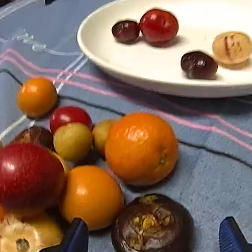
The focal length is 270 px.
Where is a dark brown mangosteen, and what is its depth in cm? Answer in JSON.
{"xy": [153, 235], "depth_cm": 12.9}
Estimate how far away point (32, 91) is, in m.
0.21
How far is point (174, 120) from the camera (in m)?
0.21
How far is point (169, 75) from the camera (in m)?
0.24
